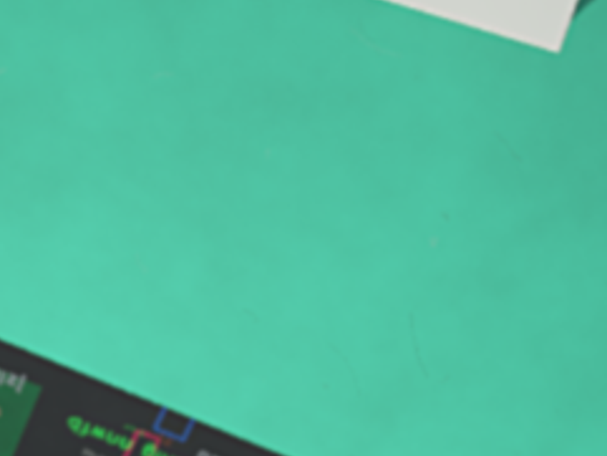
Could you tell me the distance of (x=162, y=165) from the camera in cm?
42.1

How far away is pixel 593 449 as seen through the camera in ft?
1.487

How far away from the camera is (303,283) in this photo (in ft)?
1.430

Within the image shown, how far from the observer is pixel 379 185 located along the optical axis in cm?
41.3

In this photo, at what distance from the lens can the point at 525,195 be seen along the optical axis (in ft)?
1.332

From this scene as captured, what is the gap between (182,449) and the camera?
1.404 m

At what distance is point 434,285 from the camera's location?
1.406 ft
